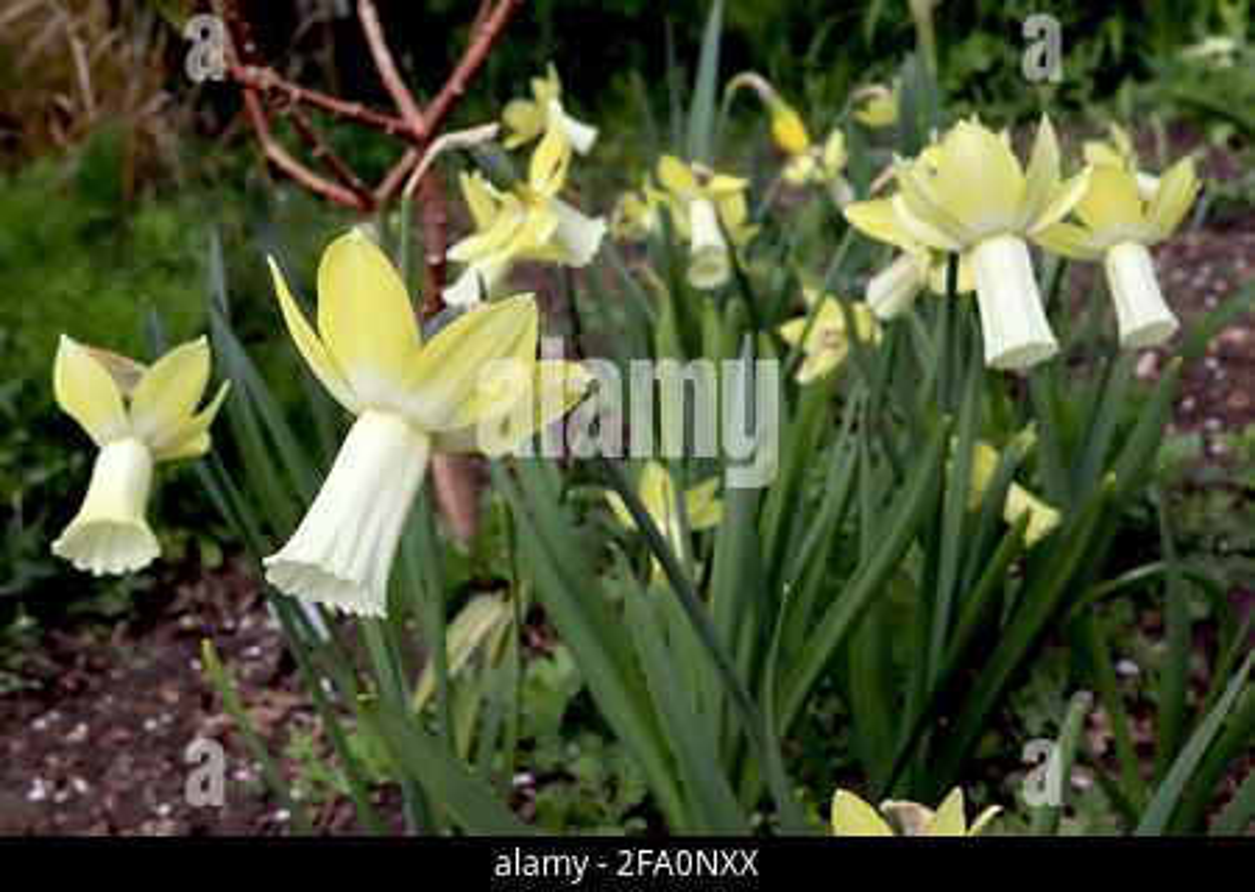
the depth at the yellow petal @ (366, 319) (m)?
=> It's about 0.383 m away.
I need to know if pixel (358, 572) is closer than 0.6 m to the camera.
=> Yep.
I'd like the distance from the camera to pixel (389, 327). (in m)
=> 0.383 m.
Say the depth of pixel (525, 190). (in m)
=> Roughly 0.513 m from the viewpoint.
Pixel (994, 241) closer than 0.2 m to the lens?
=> Nope.
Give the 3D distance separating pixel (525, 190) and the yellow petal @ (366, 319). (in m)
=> It's about 0.136 m.
